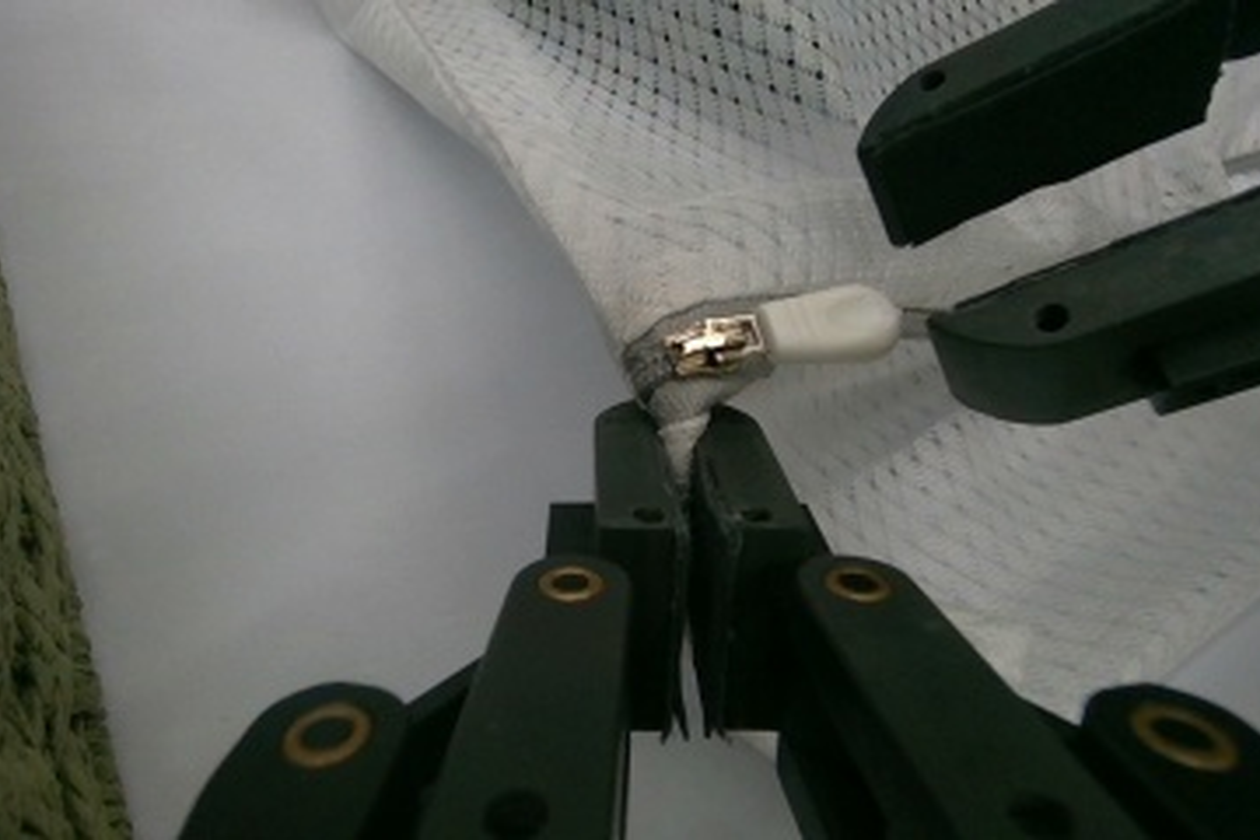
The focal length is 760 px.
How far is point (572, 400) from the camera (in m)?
0.168
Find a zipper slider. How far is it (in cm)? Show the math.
Location: (712, 348)
Edges: (672, 363), (757, 331)
Span in the image = √((757 − 672)² + (363 − 331)²) = 91 px
Physical span ≈ 1.0 cm
Distance from the camera = focal length × physical span ÷ span in the image = 760 × 1.0 ÷ 91 = 8.4 cm
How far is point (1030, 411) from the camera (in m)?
0.081
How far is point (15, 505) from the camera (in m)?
0.117
